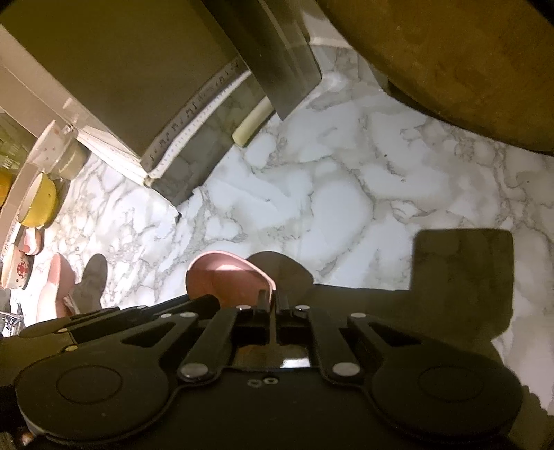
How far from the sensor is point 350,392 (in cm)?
5.0

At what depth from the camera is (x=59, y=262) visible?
240mm

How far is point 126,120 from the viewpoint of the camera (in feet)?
0.64

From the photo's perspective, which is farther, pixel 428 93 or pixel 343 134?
pixel 343 134

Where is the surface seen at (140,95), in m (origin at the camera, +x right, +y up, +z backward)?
(-0.122, 0.131, -0.191)

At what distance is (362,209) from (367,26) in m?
0.16

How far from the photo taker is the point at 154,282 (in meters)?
0.26

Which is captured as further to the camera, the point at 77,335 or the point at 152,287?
the point at 152,287

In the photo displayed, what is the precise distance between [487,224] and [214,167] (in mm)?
294

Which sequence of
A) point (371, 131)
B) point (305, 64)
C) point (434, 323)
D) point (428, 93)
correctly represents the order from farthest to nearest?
1. point (305, 64)
2. point (371, 131)
3. point (428, 93)
4. point (434, 323)

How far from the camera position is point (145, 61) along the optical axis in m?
0.17

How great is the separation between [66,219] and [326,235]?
500 millimetres

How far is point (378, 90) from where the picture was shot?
0.26 m

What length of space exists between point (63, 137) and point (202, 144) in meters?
0.41

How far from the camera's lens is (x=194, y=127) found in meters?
0.25

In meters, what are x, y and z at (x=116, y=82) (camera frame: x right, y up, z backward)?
(-0.136, 0.134, -0.166)

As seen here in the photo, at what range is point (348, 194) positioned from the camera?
0.23 m
